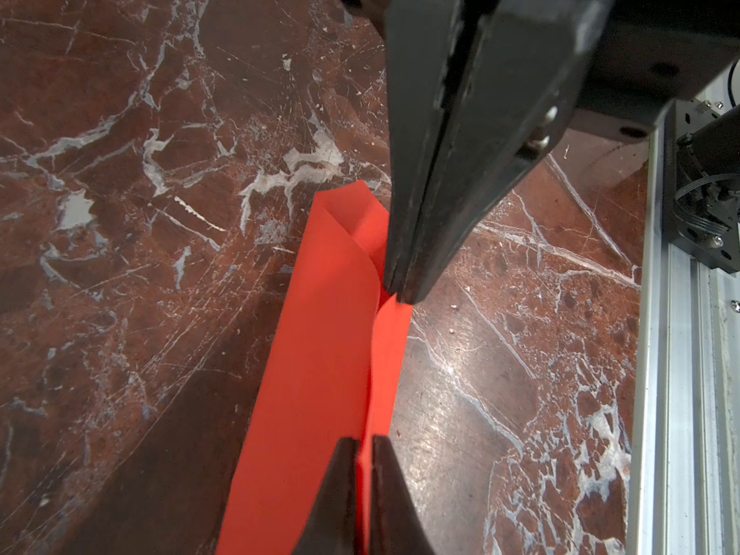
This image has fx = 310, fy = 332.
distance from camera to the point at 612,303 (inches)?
~9.0 inches
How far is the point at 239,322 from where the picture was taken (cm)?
~15.7 centimeters
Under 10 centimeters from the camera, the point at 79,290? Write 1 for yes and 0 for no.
0
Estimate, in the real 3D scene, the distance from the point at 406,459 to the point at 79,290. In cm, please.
~17.4 centimeters
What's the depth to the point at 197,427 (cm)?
~13.8 centimeters
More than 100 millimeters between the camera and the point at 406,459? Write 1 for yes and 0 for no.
1
